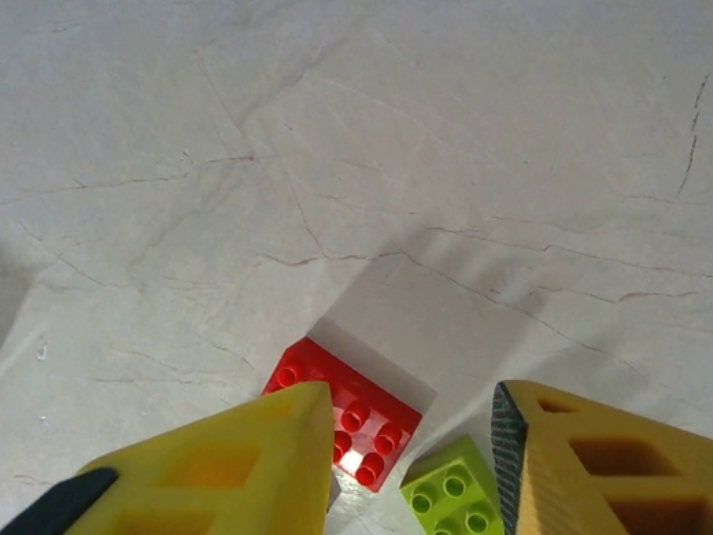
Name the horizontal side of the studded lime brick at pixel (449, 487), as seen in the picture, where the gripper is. Left.
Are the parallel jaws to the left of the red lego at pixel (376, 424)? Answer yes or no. No.
